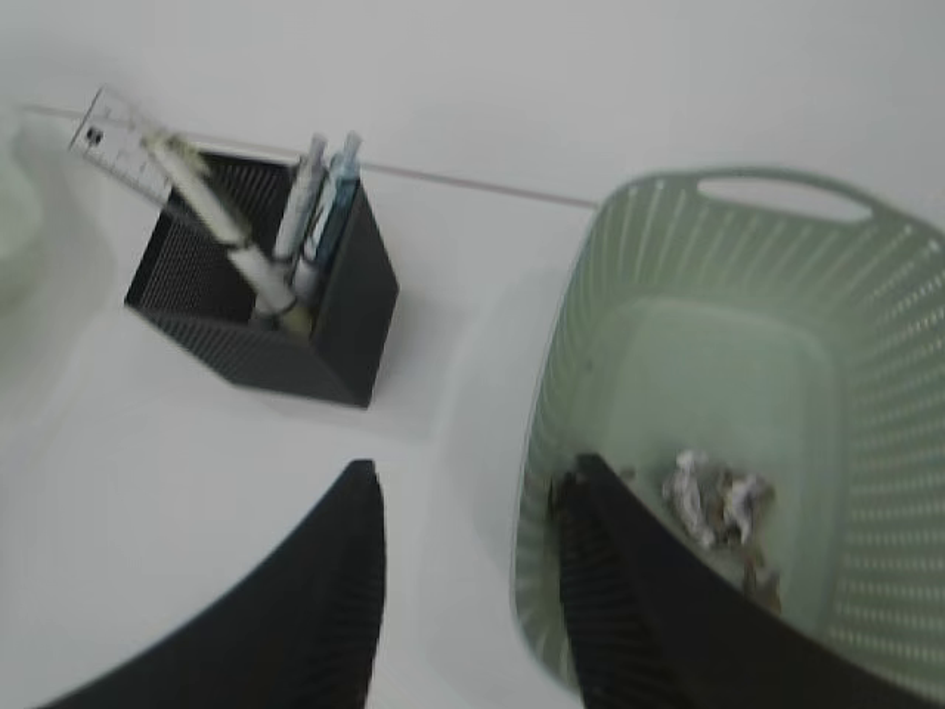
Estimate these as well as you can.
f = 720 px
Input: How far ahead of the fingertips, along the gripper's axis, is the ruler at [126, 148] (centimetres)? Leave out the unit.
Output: 16.3
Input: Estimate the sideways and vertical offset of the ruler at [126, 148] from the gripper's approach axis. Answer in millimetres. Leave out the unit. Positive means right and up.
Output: [-117, 24]
